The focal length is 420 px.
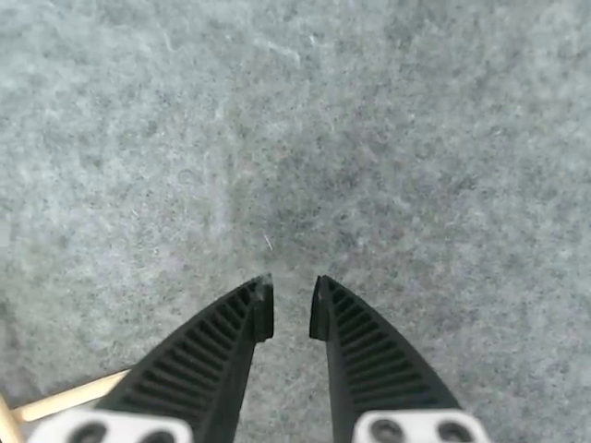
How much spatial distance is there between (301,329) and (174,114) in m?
0.085

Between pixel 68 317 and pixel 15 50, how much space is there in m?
0.096

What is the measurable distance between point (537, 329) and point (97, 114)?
0.539ft

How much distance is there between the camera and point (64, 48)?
0.144m

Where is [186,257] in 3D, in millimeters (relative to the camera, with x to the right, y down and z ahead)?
(-41, 12, 143)

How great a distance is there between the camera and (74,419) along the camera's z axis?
0.239ft

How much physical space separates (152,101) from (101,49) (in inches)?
1.00

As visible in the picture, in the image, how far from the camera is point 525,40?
0.134 meters

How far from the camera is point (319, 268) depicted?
0.457ft

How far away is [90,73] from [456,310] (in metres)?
0.147

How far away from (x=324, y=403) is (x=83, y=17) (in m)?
0.155

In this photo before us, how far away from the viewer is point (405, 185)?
0.449ft

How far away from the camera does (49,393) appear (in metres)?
0.149

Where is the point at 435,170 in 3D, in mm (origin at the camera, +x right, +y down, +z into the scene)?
(42, -17, 136)

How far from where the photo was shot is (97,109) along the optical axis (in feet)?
0.474

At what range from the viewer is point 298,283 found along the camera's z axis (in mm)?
140

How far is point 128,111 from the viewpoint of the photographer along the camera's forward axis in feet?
0.472

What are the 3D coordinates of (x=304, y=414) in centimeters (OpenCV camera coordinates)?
(0.0, 6.5, 14.2)
